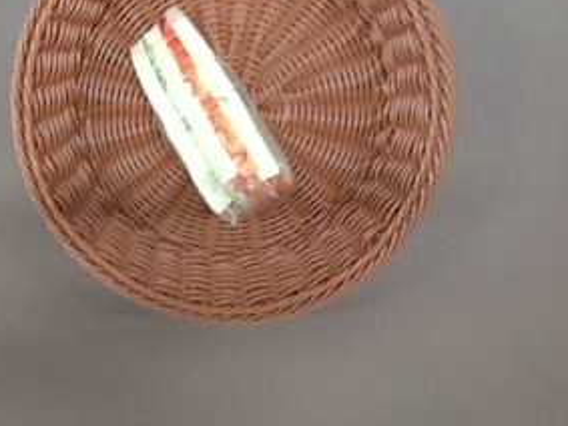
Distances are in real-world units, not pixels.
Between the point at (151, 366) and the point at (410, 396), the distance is 8.2 in.
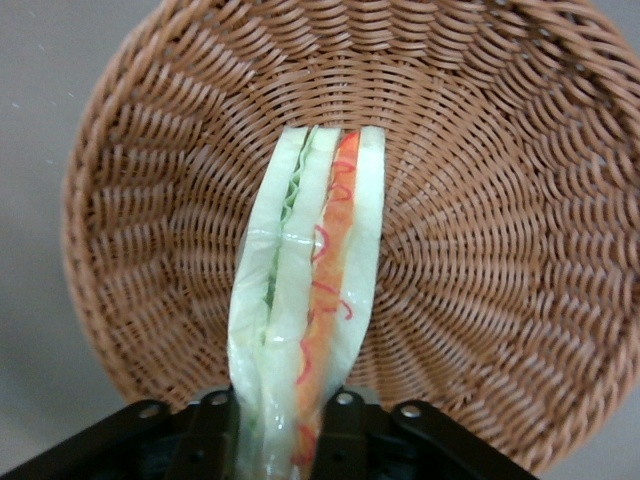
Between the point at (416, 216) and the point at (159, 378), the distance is 6.8 in.
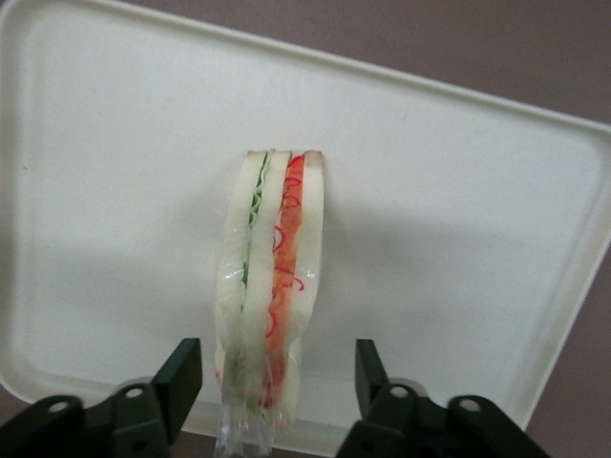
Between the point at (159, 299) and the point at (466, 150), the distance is 8.7 in.
